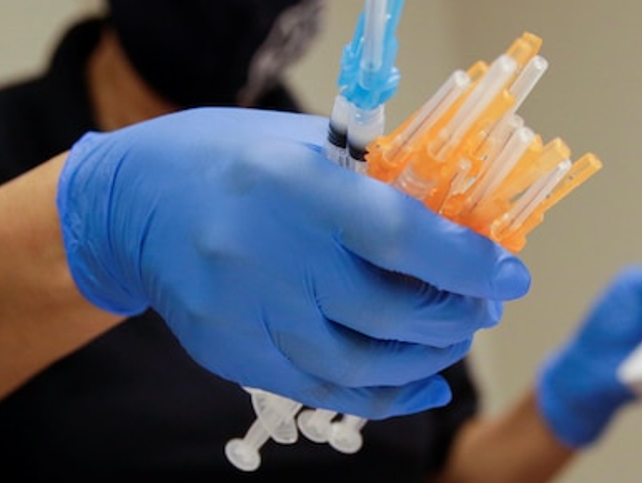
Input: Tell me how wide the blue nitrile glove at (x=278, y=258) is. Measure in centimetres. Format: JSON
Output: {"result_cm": 8.5}
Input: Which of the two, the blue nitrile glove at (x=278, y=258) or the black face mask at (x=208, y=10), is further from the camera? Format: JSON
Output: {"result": "black face mask"}
